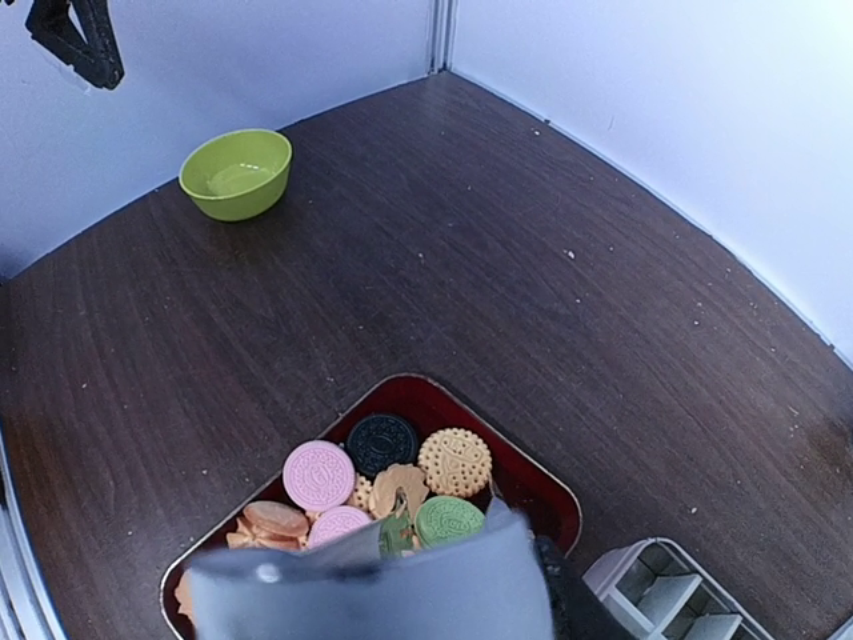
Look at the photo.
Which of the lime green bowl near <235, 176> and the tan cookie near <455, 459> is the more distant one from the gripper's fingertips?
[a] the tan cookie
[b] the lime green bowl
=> [b]
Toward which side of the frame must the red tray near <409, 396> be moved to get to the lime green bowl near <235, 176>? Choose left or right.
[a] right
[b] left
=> [b]
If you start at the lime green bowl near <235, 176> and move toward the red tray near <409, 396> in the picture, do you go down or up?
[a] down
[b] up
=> [a]
